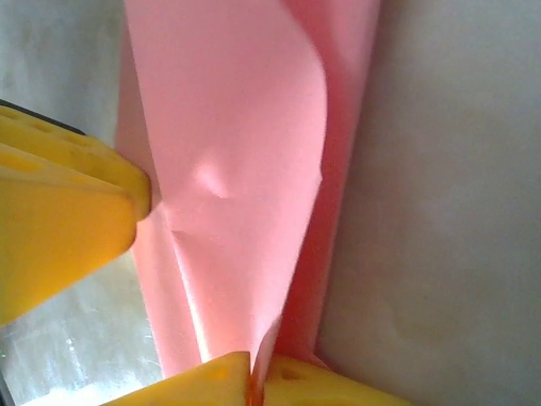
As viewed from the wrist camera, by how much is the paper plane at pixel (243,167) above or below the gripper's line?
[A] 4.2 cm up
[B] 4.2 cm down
[A]
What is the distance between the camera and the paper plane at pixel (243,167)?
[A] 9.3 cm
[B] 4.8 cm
[A]
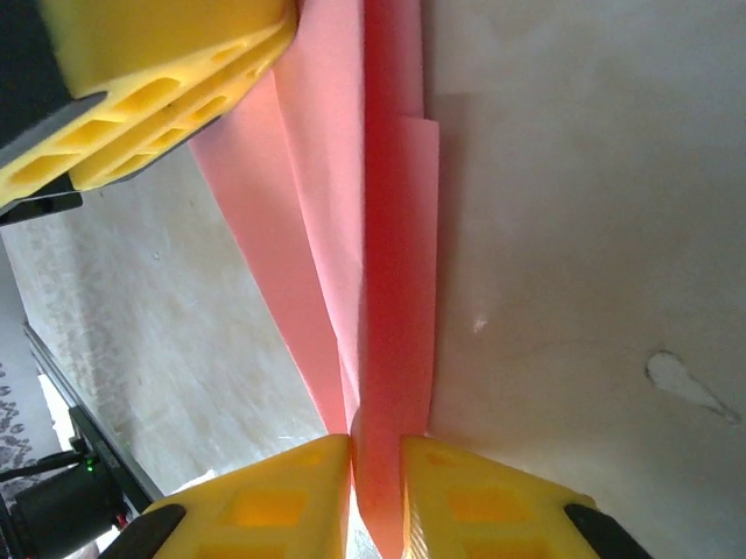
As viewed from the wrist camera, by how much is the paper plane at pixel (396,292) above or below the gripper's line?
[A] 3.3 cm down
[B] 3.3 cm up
[B]
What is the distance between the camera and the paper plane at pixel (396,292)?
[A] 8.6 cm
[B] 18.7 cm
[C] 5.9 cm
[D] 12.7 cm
[A]
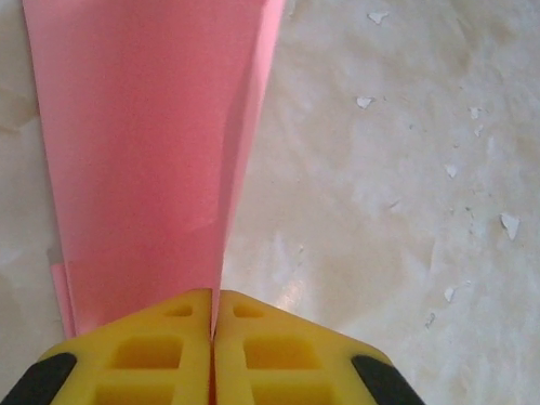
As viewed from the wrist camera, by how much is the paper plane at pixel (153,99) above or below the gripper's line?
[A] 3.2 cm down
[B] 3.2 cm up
[B]
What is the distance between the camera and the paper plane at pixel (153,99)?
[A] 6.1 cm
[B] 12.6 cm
[B]
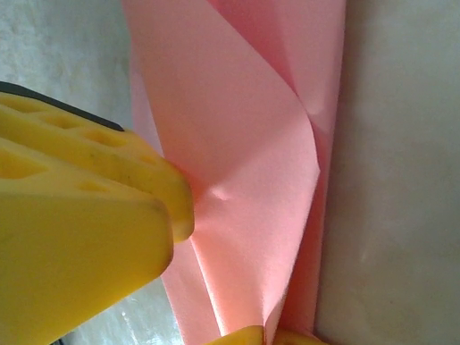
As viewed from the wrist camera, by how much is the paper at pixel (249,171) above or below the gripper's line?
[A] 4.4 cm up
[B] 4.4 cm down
[A]
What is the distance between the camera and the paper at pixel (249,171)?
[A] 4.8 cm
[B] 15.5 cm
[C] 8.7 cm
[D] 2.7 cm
[C]
